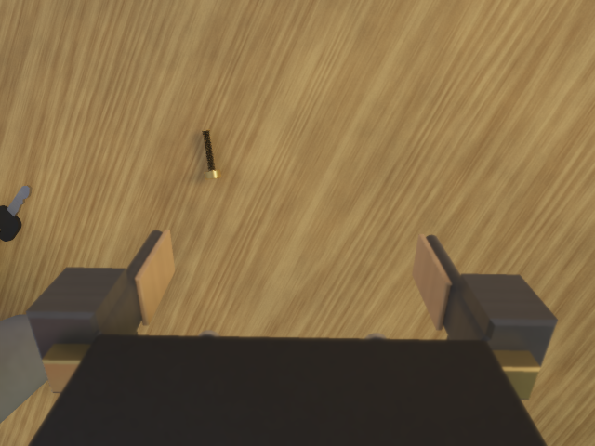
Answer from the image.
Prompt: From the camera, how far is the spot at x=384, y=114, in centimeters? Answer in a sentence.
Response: The spot at x=384, y=114 is at a depth of 22.6cm.

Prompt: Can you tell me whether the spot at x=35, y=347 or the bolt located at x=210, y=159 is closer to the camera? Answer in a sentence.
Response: Of the bolt located at x=210, y=159 and the spot at x=35, y=347, the one nearer the lens is the bolt located at x=210, y=159.

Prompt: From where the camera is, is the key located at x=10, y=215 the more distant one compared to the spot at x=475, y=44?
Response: yes

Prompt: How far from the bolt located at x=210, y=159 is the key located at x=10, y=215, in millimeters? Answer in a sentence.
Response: From the key located at x=10, y=215 to the bolt located at x=210, y=159 it is 153mm.

